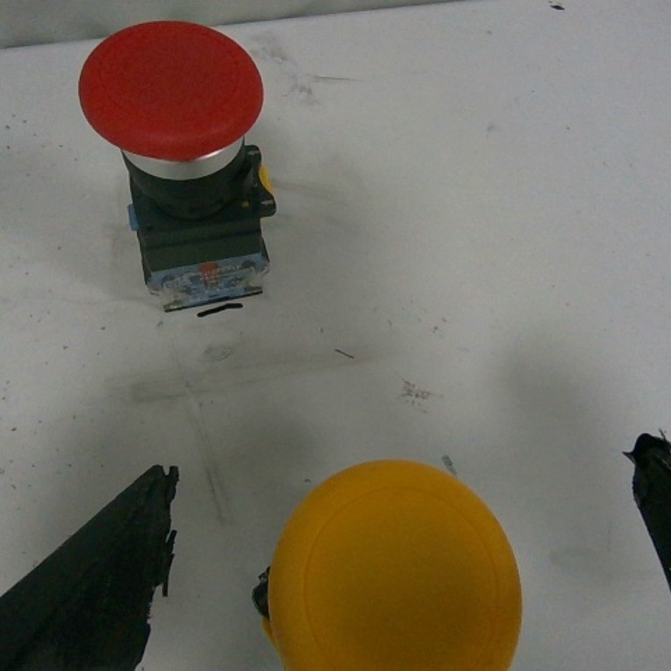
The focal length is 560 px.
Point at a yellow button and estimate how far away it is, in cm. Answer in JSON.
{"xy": [392, 568], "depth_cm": 8.2}
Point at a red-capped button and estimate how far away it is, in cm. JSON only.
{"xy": [171, 85], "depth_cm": 12.3}
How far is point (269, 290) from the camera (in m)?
0.188
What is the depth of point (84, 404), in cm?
16.5
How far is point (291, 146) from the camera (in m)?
0.215
